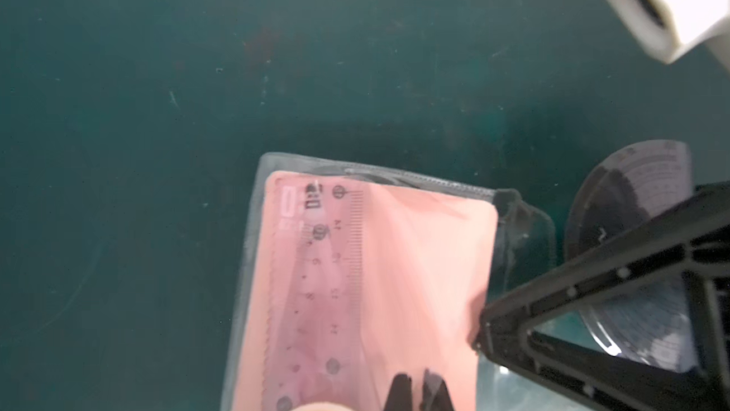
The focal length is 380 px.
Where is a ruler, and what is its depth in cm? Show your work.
Location: (311, 256)
Endpoints: (268, 305), (360, 308)
Apparent size = sqrt((360 - 268)**2 + (308 - 305)**2) = 92 px
Physical size ~ 2.8 cm
Distance from the camera = focal length * physical size / apparent size = 380 * 2.8 / 92 = 11.6 cm
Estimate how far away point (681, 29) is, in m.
0.073
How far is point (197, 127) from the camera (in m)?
0.155
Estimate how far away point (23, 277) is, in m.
0.142
